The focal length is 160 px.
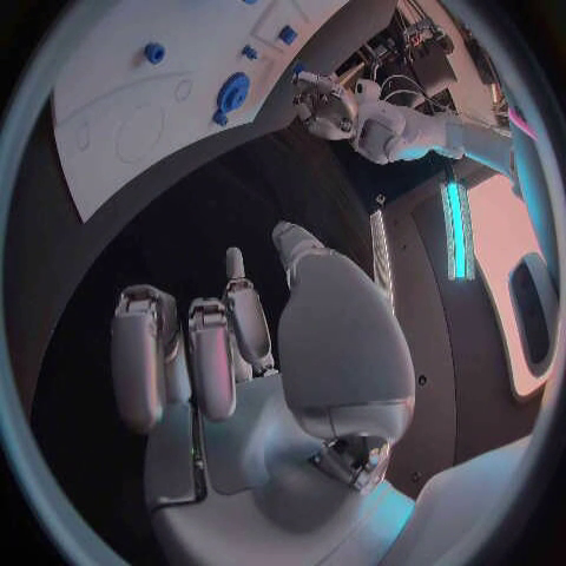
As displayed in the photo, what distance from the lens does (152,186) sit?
8.12 inches

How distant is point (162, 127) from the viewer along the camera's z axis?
0.428ft

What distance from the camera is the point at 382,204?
2.332 metres

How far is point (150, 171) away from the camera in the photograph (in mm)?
177
